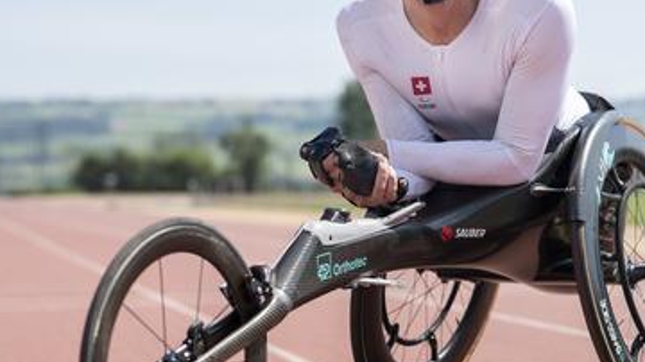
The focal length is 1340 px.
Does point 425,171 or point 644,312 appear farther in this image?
point 644,312

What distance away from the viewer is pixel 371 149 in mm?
5316

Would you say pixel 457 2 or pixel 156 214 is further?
pixel 156 214

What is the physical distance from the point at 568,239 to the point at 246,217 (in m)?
39.0

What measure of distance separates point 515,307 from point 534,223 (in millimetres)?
6414

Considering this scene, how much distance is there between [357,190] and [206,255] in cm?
74

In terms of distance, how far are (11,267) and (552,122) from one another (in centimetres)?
1474

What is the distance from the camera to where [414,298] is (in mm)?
6511

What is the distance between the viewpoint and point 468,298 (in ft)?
22.7

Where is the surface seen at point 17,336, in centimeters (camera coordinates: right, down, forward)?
(-228, 116, 1021)

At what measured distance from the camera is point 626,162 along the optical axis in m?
6.03

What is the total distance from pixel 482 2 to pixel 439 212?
876 mm

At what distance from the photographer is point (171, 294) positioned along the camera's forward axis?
13.0 metres

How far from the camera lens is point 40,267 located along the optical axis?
18928mm

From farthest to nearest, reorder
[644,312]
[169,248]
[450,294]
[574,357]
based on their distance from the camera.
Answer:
[644,312]
[574,357]
[450,294]
[169,248]

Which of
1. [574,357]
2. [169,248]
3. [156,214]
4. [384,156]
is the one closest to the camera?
[169,248]

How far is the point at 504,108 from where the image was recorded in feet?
17.5

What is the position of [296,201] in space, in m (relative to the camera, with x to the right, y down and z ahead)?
(-1.23, 0.97, 63.86)

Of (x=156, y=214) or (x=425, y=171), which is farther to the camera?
(x=156, y=214)

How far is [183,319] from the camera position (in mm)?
11121

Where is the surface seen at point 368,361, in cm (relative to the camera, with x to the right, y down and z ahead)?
(21, 81, 603)

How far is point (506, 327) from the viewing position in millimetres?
10212

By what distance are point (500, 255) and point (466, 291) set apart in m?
1.75
